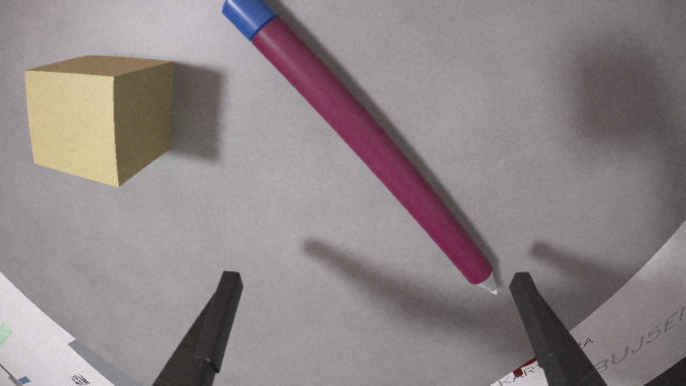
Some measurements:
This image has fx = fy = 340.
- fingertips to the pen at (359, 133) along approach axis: 0.020 m
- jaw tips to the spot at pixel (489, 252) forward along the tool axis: 0.024 m
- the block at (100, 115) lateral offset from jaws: 0.073 m left
